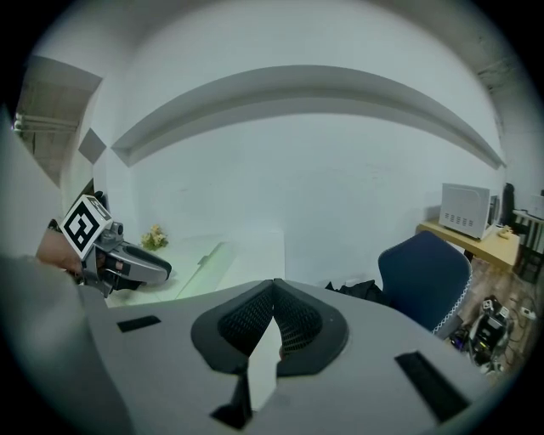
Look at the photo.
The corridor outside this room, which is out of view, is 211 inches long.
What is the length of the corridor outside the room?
The corridor is 211 inches long.
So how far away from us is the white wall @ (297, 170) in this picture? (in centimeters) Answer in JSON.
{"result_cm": 56.2}
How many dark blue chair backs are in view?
Just one.
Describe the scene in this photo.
A wide fisheye view shows a gripper with dark textured fingers in front of a plain white wall with a long recessed ledge. On the left, a hand holds a device topped with a black-and-white marker cube, near some yellowish flowers. On the right are a dark blue chair, a light wooden table with a pale boxy object on it, and some equipment and cables on the floor.
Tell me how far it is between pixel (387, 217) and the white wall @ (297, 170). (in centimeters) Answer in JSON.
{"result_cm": 55.3}
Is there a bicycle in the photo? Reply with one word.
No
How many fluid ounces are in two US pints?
There are 32 US fluid ounces in two US pints.
